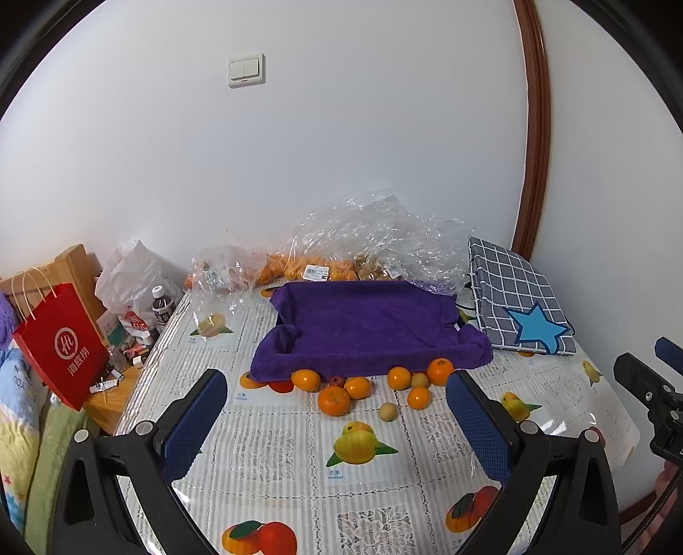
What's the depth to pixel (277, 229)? 0.657 metres
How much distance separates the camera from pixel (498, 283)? 0.528 metres
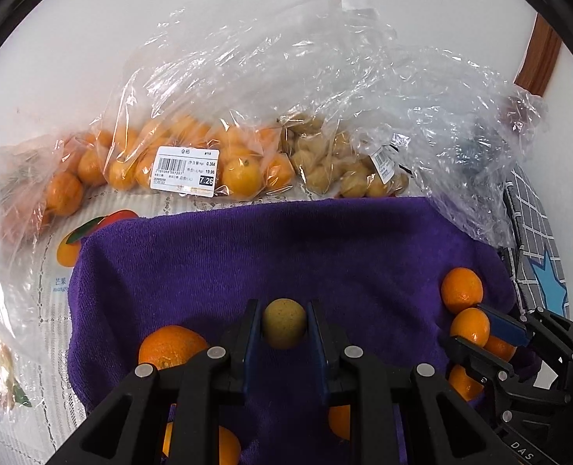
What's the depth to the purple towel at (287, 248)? 0.161 metres
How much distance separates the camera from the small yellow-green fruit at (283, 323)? 0.108 metres
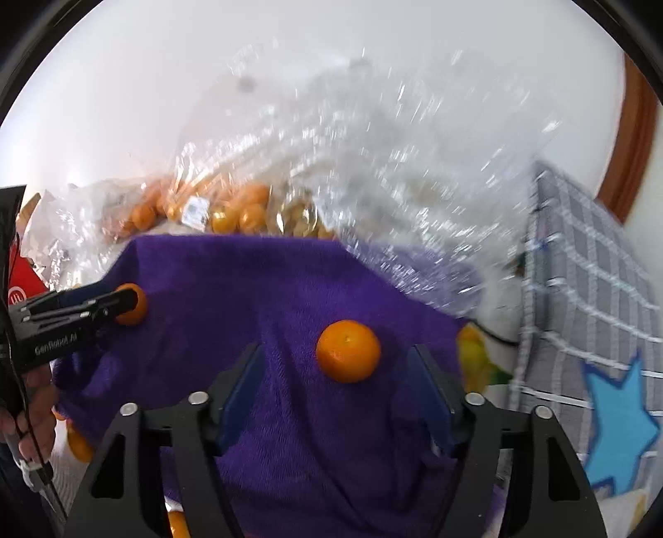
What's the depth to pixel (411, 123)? 0.175 metres
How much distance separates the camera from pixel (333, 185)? 0.219 metres
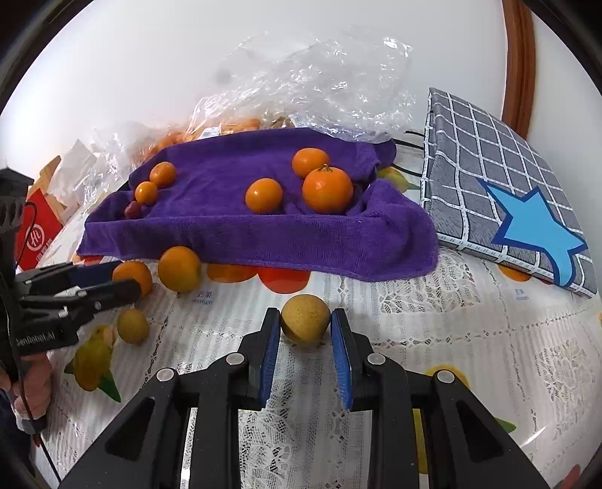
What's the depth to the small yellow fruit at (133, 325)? 0.121 metres
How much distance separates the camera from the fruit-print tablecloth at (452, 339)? 0.116 metres
